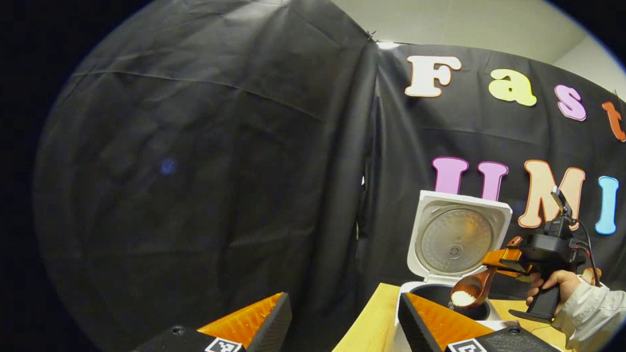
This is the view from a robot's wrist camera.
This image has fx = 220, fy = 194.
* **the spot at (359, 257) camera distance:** 0.844 m
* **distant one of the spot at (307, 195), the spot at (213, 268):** The spot at (307, 195)
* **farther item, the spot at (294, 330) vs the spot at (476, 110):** The spot at (476, 110)
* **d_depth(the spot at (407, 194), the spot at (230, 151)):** 0.396 m
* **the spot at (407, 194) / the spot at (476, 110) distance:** 0.534 m
